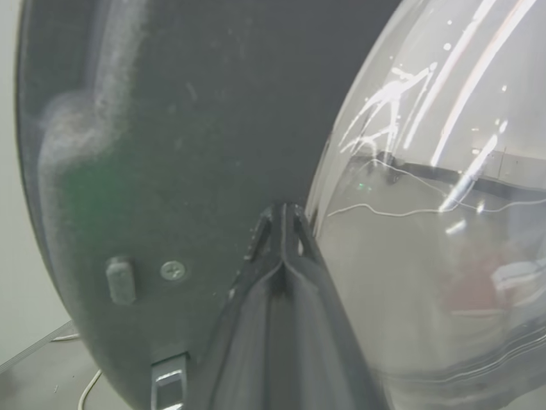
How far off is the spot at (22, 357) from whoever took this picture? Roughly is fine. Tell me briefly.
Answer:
Close to 31 inches.
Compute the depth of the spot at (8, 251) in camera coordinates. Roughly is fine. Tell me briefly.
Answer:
About 27 inches from the camera.
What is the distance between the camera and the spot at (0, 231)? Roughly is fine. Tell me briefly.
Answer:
The camera is 26 inches from the spot at (0, 231).
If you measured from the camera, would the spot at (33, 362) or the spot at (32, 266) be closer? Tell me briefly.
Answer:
The spot at (32, 266).
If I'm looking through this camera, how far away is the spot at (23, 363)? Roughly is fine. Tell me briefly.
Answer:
Roughly 35 inches from the viewpoint.
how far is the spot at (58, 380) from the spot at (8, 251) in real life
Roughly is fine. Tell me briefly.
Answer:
Around 15 inches, point to point.
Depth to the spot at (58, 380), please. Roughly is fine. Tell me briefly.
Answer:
The spot at (58, 380) sits about 33 inches away.
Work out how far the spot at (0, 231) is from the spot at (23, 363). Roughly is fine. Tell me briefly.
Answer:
It's about 18 inches.
